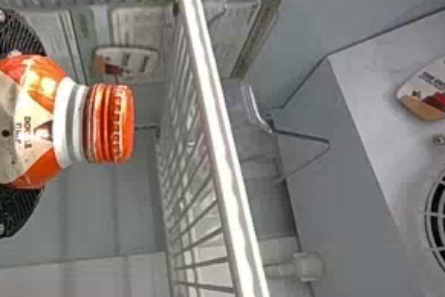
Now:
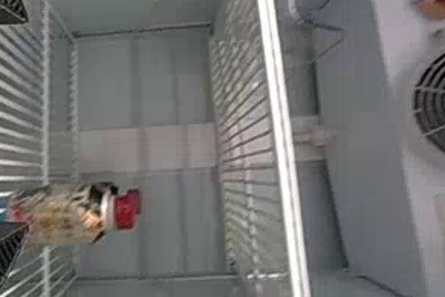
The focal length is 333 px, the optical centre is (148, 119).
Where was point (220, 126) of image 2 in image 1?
[174, 258]
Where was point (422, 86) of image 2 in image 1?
[438, 212]
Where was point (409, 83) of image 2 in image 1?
[416, 207]
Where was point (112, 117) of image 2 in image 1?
[30, 246]
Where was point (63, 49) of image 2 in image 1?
out of view
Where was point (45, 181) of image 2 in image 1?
out of view
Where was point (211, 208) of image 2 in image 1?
out of view
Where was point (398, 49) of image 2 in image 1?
[390, 160]
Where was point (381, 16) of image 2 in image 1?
[360, 117]
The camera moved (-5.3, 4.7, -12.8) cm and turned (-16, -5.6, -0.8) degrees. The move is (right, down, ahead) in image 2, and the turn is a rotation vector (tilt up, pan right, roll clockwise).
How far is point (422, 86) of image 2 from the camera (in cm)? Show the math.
Match in image 1: (438, 212)
Lens distortion: small
Without the rotation = (438, 212) rotated by (16, 5.6, 0.8) degrees = (486, 125)
Parallax in x = 486 - 422 = 64 px
Pixels from centre = 486 - 148 = 338 px
Depth = (focal length · move right - pixels from centre · move ahead) / parallax = (333 · (-5.3) - 338 · (-12.8)) / 64 = (-1764.9 - (-4326.4)) / 64 = 2561.5 / 64 = 40.0 cm
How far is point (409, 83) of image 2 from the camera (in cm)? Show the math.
Match in image 1: (416, 207)
Lens distortion: small
Without the rotation = (416, 207) rotated by (16, 5.6, 0.8) degrees = (462, 120)
Parallax in x = 462 - 409 = 53 px
Pixels from centre = 462 - 148 = 314 px
Depth = (focal length · move right - pixels from centre · move ahead) / parallax = (333 · (-5.3) - 314 · (-12.8)) / 53 = (-1764.9 - (-4019.2)) / 53 = 2254.3 / 53 = 42.5 cm
